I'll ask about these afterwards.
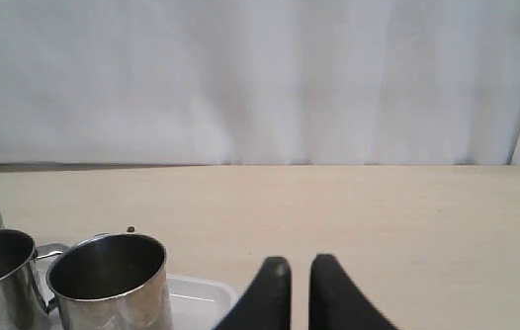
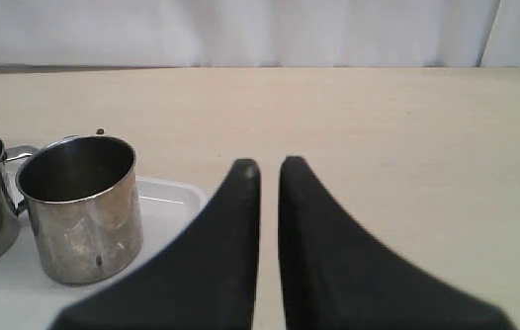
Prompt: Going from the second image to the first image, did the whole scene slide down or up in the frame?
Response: down

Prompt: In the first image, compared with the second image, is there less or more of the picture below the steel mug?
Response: less

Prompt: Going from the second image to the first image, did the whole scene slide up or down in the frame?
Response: down

